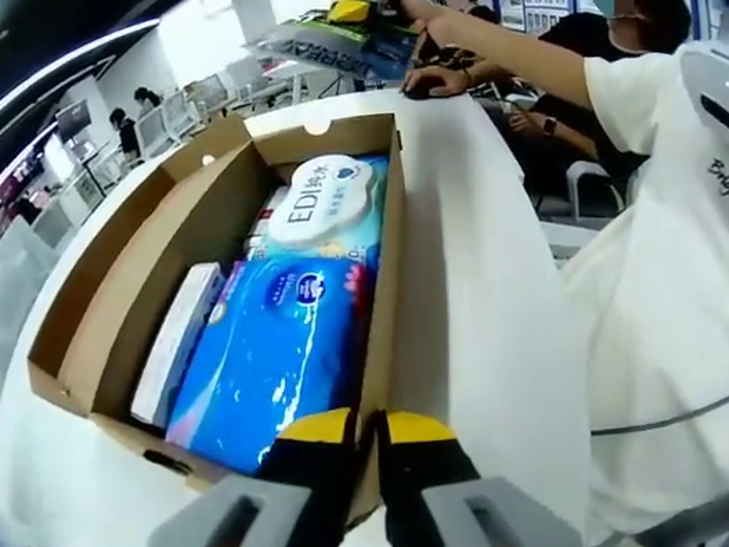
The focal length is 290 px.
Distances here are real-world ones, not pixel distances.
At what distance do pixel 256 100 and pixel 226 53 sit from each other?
172.5 cm

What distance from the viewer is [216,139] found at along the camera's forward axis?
0.277 metres

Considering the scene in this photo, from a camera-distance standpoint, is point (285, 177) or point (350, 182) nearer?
point (350, 182)

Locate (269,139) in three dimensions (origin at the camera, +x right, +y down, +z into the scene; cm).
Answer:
(-9.8, -14.0, 26.8)

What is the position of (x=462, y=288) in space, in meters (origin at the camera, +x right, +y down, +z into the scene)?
(0.076, 0.011, 0.217)

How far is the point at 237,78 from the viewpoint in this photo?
277.4 centimetres

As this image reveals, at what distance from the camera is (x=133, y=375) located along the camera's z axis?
13.0 centimetres

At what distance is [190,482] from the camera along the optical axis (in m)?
0.074

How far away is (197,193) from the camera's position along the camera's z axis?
0.222m

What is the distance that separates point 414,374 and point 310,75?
2859 mm

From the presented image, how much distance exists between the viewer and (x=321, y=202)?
0.680 ft

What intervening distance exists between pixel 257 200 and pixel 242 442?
0.235 m

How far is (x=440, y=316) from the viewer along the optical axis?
8.09 inches

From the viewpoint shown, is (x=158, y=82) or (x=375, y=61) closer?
(x=375, y=61)

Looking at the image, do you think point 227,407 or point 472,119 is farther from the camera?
point 472,119

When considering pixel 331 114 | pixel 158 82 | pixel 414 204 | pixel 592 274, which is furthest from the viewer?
pixel 158 82

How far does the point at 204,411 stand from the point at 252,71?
3994 mm

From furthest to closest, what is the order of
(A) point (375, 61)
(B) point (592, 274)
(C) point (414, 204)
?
(C) point (414, 204), (B) point (592, 274), (A) point (375, 61)

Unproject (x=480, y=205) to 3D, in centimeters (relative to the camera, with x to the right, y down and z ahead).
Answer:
(11.9, -7.0, 27.6)

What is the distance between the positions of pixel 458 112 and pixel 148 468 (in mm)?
651

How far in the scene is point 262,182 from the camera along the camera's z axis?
287 mm

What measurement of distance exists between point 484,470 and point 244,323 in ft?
0.543

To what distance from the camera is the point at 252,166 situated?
0.272 metres
